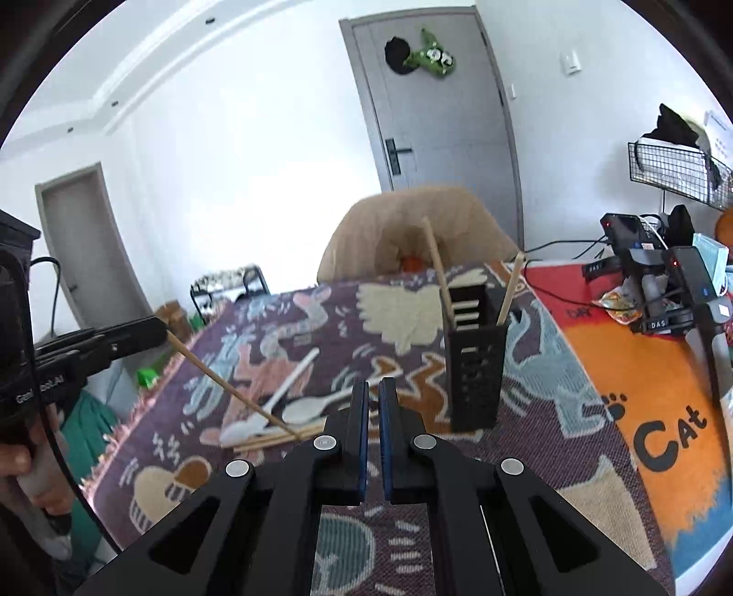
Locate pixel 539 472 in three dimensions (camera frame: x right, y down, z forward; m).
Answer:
(0.148, 0.138, 0.187)

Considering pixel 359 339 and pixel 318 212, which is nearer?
pixel 359 339

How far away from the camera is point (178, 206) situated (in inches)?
71.74

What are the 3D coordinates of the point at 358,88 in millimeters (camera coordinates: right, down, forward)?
(-76, -1377, 1300)

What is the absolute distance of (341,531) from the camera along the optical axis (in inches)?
7.42

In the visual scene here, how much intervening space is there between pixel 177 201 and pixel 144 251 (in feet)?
2.537

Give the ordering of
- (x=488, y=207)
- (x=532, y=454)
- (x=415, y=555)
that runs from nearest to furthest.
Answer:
1. (x=415, y=555)
2. (x=532, y=454)
3. (x=488, y=207)

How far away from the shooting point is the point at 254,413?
33.4cm

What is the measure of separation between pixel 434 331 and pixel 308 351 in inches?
7.77

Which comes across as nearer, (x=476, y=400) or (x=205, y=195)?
(x=476, y=400)

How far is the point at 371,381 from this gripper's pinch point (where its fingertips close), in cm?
21.9

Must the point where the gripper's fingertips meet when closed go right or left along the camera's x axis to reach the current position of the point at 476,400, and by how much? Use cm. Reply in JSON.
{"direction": "right", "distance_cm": 9.2}

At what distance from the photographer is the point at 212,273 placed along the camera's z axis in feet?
6.863

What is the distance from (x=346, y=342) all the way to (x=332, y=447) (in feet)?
1.188

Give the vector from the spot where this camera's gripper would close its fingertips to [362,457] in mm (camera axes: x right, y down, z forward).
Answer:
(-4, 6, -53)

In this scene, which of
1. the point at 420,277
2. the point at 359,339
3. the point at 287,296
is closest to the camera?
the point at 359,339

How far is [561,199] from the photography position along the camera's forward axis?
0.998 m

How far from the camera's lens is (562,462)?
0.186 meters

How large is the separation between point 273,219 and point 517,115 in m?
1.739

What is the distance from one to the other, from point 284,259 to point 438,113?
1460mm

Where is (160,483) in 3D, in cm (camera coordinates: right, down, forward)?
(-27.2, 21.7, 23.8)

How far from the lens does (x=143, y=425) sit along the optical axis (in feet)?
1.110

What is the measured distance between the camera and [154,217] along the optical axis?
74.09 inches

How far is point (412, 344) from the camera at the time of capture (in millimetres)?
395

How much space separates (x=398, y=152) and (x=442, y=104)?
0.426 m

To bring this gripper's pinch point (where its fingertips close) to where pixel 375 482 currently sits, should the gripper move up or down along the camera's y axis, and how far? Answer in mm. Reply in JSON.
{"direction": "down", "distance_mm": 116}

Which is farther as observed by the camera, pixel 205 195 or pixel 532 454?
pixel 205 195
